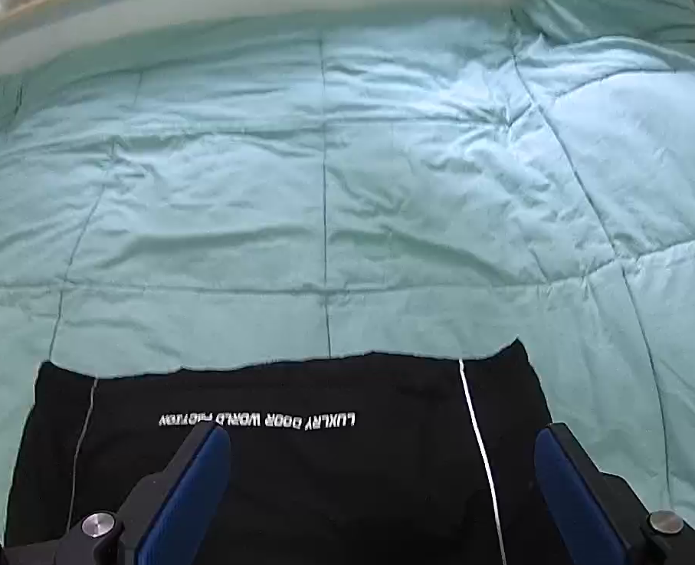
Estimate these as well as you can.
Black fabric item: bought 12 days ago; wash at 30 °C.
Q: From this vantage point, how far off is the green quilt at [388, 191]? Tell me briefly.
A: The green quilt at [388, 191] appears at a camera distance of 618mm.
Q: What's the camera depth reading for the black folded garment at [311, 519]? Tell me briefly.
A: The black folded garment at [311, 519] appears at a camera distance of 326mm.
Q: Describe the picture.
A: A black piece of fabric with white lettering lies on a pale green quilted cover, with two dark gripper fingers in front.
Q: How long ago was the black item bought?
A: 12 days ago
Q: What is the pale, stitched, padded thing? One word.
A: Quilt
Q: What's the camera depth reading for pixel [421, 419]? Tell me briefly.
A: Pixel [421, 419] is at a depth of 369mm.
